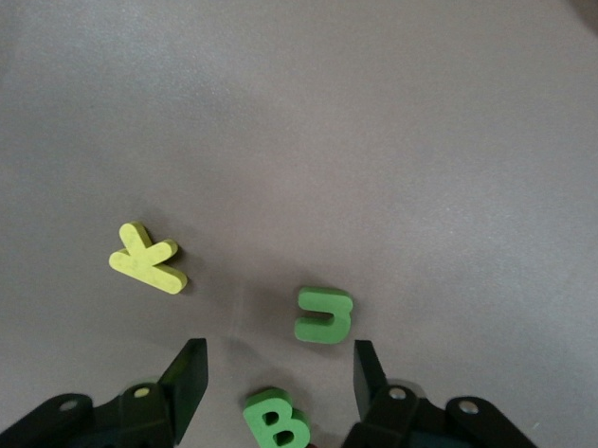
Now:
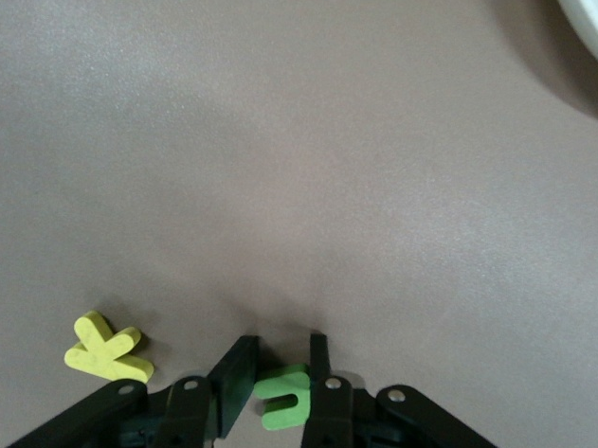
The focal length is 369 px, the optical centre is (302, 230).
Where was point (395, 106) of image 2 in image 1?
[436, 44]
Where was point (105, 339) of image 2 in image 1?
[146, 246]
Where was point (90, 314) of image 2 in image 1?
[134, 223]
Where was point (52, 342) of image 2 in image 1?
[98, 247]
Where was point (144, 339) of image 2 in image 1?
[180, 251]
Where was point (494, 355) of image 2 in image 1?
[510, 299]
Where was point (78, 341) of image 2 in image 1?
[122, 245]
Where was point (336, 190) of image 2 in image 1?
[371, 124]
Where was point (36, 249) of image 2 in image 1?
[89, 159]
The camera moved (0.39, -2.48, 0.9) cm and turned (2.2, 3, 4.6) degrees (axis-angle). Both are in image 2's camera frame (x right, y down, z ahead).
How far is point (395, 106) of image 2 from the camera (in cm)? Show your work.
Same point in image 1: (436, 44)
Lens distortion: small
Without the rotation = (436, 44) rotated by (-2.2, -3, -4.6) degrees = (398, 55)
Disparity in y = 55 − 106 = -51 px
Pixels from centre = 55 − 230 = -175 px
Depth = (focal length × move down − pixels from centre × move ahead) / disparity = (369 × (-2.48) − (-175) × 0.9) / (-51) = (-915.12 − (-157.5)) / (-51) = -757.62 / (-51) = 14.9 cm
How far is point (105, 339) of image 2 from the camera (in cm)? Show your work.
Same point in image 1: (146, 246)
Lens distortion: small
Without the rotation = (146, 246) rotated by (-2.2, -3, -4.6) degrees = (125, 274)
Disparity in y = 274 − 339 = -65 px
Pixels from centre = 274 − 230 = 44 px
Depth = (focal length × move down − pixels from centre × move ahead) / disparity = (369 × (-2.48) − 44 × 0.9) / (-65) = (-915.12 − 39.6) / (-65) = -954.72 / (-65) = 14.7 cm
